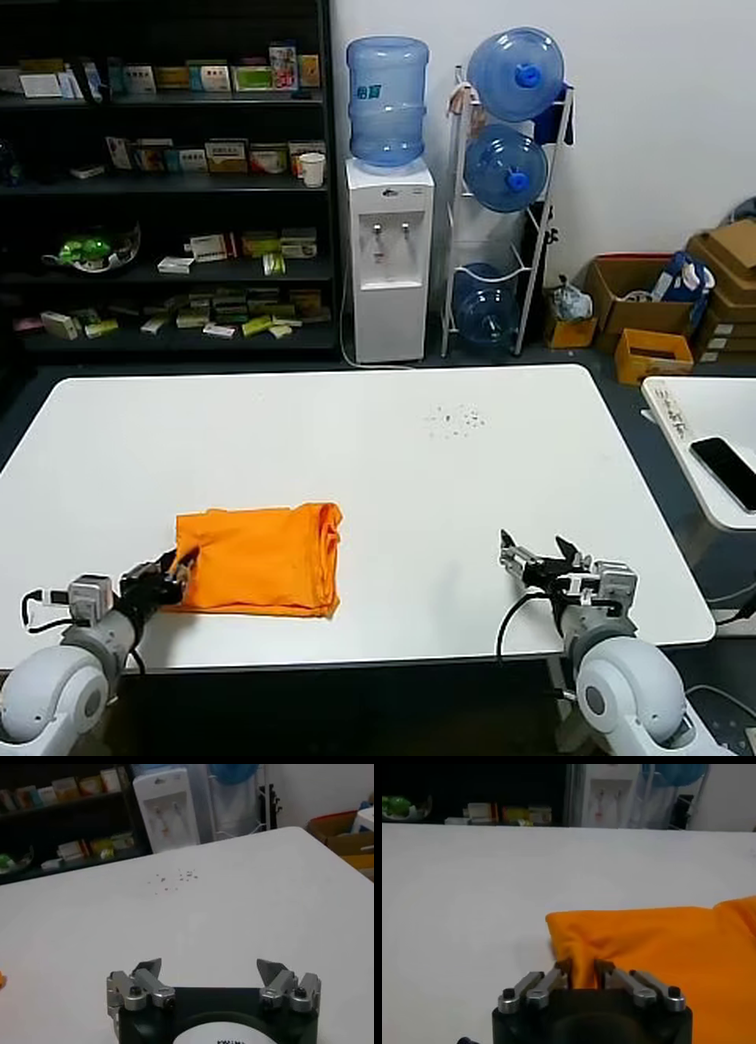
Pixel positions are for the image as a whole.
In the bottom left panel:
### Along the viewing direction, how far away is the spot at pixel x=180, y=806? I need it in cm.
140.3 cm.

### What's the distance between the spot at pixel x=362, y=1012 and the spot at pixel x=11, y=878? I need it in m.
2.040 m.

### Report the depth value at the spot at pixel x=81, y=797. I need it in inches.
62.5 in.

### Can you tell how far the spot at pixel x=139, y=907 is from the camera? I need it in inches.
17.6 in.

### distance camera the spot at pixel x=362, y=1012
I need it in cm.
21.8 cm.

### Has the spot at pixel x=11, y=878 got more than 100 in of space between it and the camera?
No.

